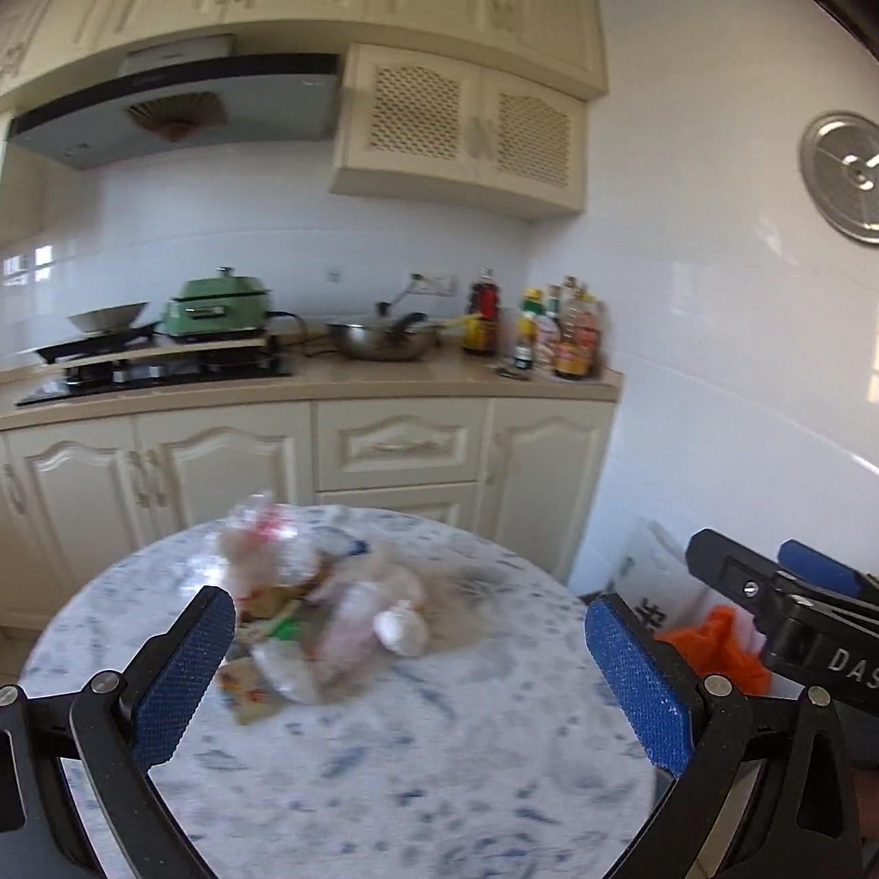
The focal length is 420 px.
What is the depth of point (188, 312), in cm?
79.0
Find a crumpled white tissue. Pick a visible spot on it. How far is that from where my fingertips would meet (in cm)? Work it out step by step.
Where the fingertips would meet: at (409, 582), depth ≈ 13.1 cm
Crumpled white tissue: at (404, 626), depth ≈ 33.4 cm
Ahead = object depth - fingertip depth = 33.4 - 13.1 = 20.3 cm
Right of the fingertips ≈ -0.5 cm
Down from the fingertips ≈ 9.2 cm
Total distance = √(ahead² + right² + down²) = √(20.3² + (-0.5)² + 9.2²) = 22.3 cm
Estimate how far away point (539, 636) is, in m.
0.357
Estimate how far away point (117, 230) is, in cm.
96.4
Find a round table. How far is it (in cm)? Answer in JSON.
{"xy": [474, 765], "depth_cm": 23.8}
